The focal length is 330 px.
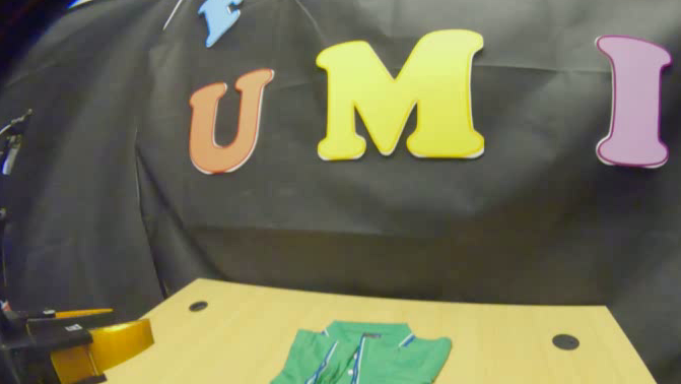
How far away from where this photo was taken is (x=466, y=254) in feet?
1.977

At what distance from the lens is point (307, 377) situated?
0.424 m

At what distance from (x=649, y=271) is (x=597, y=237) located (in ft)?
0.537

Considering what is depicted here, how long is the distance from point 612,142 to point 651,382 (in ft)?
1.640

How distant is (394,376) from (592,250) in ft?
1.576

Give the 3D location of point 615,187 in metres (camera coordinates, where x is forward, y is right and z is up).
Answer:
(0.453, 0.503, 0.042)

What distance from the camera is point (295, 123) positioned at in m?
0.725

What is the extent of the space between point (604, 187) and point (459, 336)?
434 millimetres

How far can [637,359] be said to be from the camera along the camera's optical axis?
0.307 meters

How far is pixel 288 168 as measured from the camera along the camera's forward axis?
73.6 centimetres

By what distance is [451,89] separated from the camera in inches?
22.61

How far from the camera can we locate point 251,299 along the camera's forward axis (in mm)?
745

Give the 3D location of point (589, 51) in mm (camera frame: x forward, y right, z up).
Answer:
(444, 432, 357)

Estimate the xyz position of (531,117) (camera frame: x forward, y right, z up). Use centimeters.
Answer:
(51.2, 33.0, 17.5)

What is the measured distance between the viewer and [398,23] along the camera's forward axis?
24.26 inches

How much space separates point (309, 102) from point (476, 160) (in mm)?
389

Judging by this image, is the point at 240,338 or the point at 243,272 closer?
the point at 240,338

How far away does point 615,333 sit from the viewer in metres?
0.398

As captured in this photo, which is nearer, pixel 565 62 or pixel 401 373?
pixel 401 373

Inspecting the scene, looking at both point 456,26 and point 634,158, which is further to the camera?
point 456,26

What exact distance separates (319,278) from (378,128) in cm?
40.7
